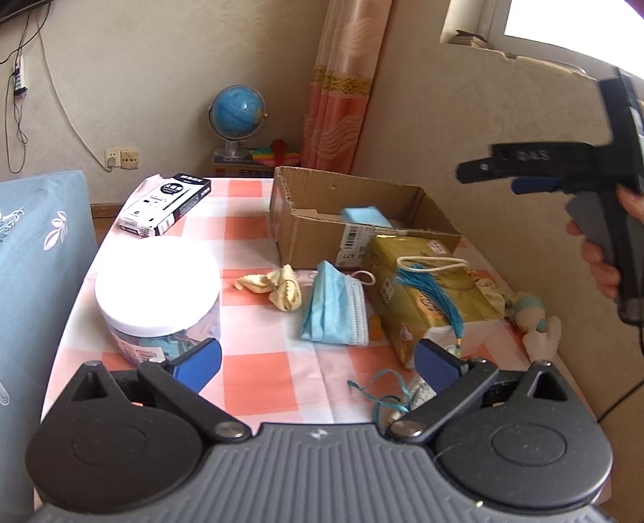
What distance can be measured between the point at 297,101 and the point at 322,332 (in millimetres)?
1184

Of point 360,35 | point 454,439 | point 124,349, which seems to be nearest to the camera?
point 454,439

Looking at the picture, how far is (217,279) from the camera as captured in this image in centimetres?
21.8

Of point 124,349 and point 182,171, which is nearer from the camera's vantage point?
point 124,349

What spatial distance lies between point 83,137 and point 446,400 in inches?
59.34

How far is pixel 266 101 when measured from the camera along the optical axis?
43.64 inches

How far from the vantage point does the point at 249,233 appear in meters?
0.379

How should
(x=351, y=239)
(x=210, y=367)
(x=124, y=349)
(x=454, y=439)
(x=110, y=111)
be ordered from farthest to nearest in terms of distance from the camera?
(x=110, y=111)
(x=351, y=239)
(x=124, y=349)
(x=210, y=367)
(x=454, y=439)

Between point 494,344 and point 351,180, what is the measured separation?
0.965ft

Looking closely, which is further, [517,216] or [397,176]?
[397,176]

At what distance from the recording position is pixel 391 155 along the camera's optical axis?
754 millimetres

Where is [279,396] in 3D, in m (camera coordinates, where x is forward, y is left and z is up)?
(0.218, 0.030, -0.098)

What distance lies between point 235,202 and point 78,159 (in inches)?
46.76

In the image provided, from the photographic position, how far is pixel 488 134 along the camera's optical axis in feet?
1.432

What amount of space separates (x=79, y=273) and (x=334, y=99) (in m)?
0.903

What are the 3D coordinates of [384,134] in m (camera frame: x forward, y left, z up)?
(0.776, -0.188, 0.386)

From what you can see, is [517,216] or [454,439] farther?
[517,216]

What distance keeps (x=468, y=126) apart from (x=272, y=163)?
757 mm

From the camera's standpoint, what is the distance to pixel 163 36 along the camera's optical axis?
786 mm

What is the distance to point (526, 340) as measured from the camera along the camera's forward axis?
0.283 metres

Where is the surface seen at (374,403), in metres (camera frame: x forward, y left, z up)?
(0.226, -0.046, -0.109)

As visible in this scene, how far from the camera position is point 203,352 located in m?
0.117

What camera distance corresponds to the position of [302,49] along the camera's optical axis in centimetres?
98.9
